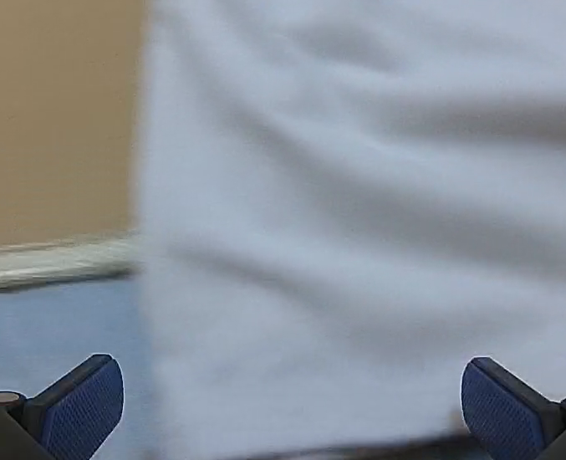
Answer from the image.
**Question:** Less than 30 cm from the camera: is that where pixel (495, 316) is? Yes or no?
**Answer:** yes

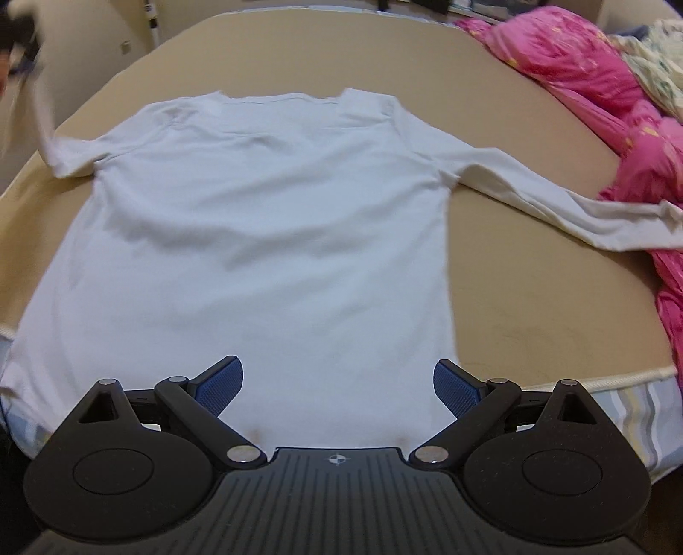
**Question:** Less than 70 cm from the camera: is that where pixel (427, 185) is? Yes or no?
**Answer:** yes

